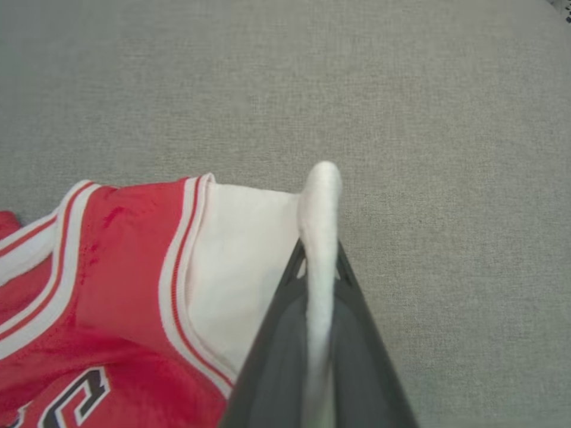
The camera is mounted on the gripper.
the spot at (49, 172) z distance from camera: 22.6 cm
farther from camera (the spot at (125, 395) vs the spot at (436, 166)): The spot at (436, 166)
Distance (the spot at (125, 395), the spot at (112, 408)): 0.8 cm
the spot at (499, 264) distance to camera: 19.1 cm
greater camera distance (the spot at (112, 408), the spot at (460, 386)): The spot at (460, 386)
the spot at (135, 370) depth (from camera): 16.4 cm
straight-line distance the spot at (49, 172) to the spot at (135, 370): 16.3 cm
